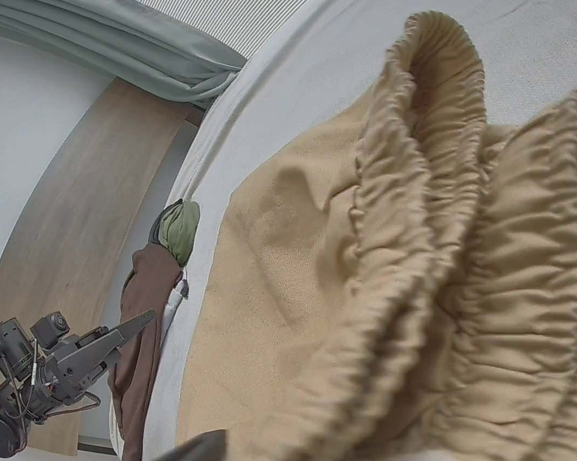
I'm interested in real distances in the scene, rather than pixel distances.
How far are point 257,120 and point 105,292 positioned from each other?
77.9cm

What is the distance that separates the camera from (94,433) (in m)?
0.666

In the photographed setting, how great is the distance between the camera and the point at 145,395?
0.372m

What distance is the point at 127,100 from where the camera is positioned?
3.804 feet

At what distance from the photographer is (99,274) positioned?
860 millimetres

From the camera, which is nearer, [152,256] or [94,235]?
[152,256]

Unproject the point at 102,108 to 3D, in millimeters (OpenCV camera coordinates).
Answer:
(-787, -540, 1084)

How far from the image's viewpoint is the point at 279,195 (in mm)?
157

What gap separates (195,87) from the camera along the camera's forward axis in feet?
3.917

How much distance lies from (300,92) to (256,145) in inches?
3.54

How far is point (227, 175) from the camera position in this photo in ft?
1.452

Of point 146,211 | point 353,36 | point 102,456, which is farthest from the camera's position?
point 146,211

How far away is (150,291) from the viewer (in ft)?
1.464

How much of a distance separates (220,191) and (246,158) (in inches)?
2.94

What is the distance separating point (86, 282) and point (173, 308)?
0.648m

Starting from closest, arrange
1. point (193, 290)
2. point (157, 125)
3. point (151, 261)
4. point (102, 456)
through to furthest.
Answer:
1. point (193, 290)
2. point (151, 261)
3. point (102, 456)
4. point (157, 125)

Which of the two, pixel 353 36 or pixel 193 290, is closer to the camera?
pixel 353 36

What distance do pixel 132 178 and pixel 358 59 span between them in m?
1.051

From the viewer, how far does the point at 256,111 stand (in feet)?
1.574

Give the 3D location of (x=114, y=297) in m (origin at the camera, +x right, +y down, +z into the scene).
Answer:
(-0.591, 0.197, 0.862)

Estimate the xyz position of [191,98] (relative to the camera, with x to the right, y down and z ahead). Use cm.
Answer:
(-43.3, -59.2, 122.2)

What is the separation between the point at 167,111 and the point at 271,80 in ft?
3.131

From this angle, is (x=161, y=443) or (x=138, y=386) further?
(x=138, y=386)
